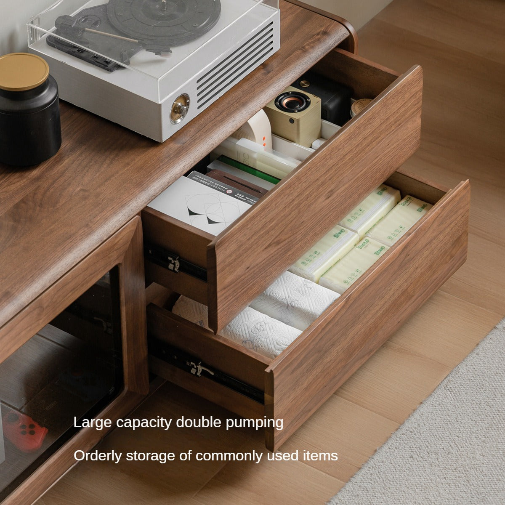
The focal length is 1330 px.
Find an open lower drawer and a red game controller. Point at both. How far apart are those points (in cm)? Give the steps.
Open lower drawer: pixel (330, 330), depth ≈ 260.2 cm
Red game controller: pixel (23, 431), depth ≈ 246.1 cm
Gap across the image ≈ 60.2 cm
Depth gap = 260.2 - 246.1 = 14.1 cm
Straight-line distance = √(gap across the image² + depth gap²) = √(60.2² + 14.1²) = 61.8 cm
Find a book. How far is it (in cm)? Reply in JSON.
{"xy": [202, 203], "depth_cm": 252.4}
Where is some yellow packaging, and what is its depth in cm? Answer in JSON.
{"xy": [325, 253], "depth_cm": 276.4}
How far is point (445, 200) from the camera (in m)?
2.77
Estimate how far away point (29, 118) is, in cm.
237.2
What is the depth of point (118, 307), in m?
2.52
